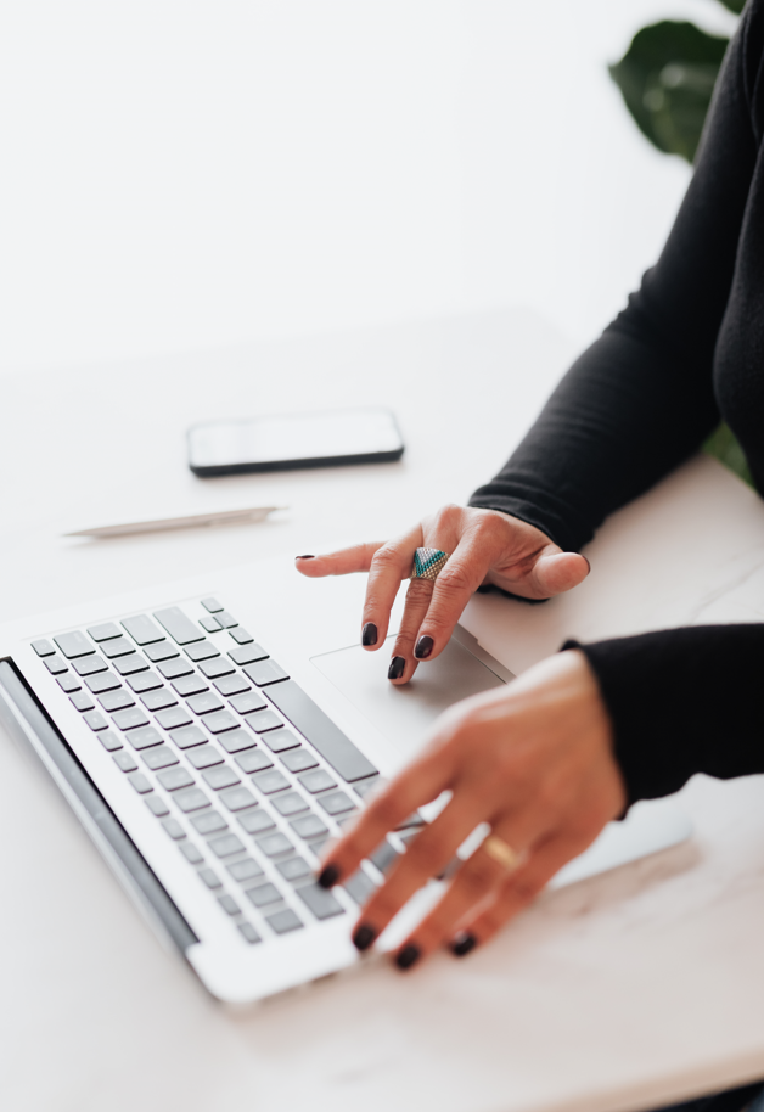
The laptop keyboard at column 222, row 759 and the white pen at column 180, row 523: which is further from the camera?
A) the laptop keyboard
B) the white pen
B) the white pen
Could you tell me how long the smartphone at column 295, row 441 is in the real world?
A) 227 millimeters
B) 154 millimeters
B) 154 millimeters
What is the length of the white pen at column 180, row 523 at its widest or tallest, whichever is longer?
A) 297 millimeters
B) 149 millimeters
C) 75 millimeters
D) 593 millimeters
B) 149 millimeters
